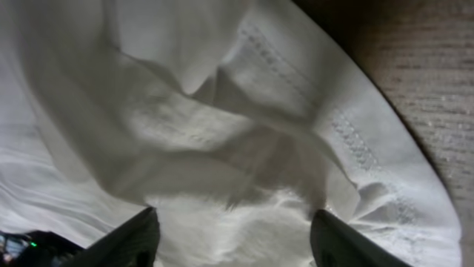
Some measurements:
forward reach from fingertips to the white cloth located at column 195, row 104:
2.3 centimeters
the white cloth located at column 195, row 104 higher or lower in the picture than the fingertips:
Higher
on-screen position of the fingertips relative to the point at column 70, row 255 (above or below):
Above
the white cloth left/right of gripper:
Left
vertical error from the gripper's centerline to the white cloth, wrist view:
Up: 4.1 centimeters
